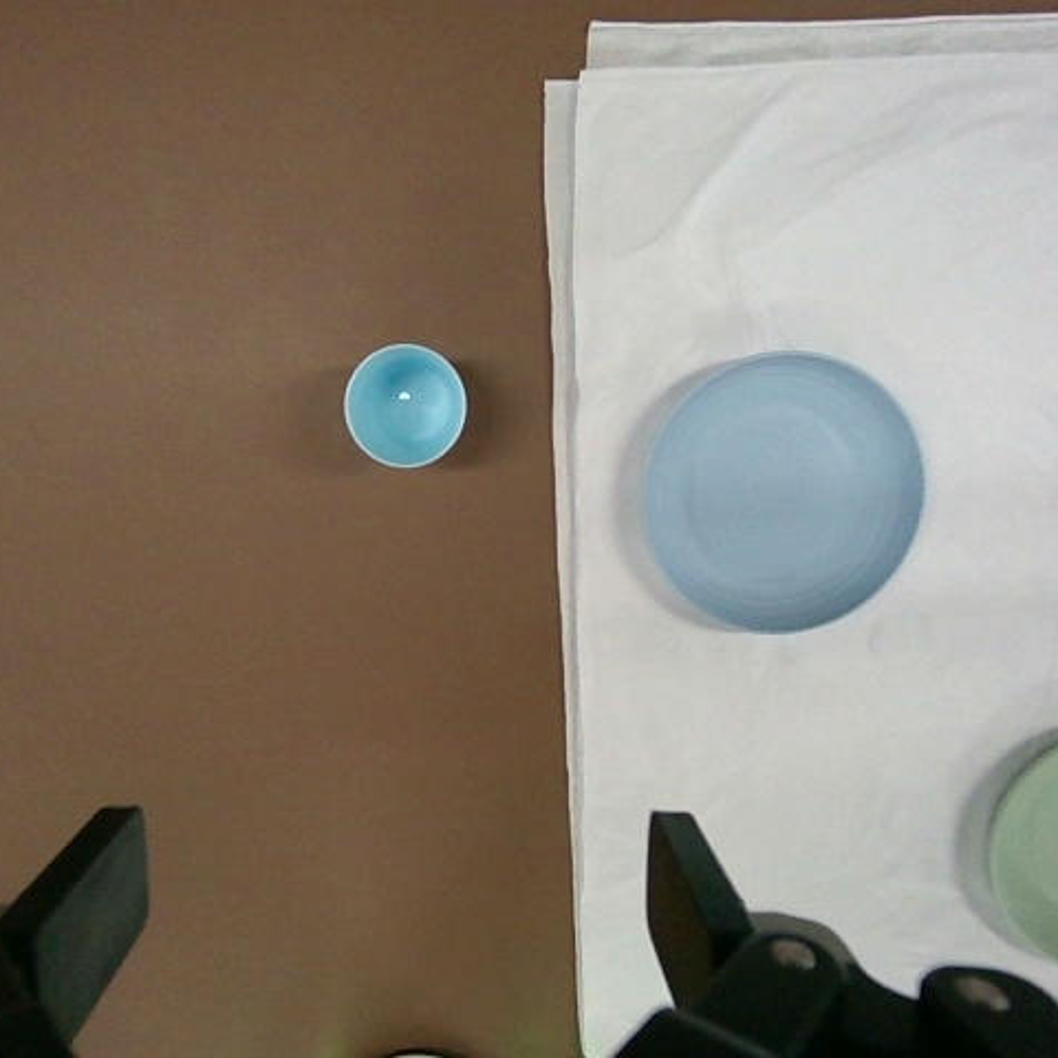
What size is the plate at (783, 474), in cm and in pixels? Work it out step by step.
True size ≈ 19.7 cm
Opposite edges: (783, 353), (783, 631)
Size in pixels = 631 − 353 = 278 px
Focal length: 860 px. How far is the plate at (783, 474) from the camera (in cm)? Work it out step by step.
Distance from the camera = focal length × true size / size in pixels = 860 × 19.7 / 278 = 60.9 cm
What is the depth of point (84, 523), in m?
0.63
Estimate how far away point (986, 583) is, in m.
0.62
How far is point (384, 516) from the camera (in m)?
0.63
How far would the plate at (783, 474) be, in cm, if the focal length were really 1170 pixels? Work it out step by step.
Distance from the camera = focal length × true size / size in pixels = 1170 × 19.7 / 278 = 82.9 cm
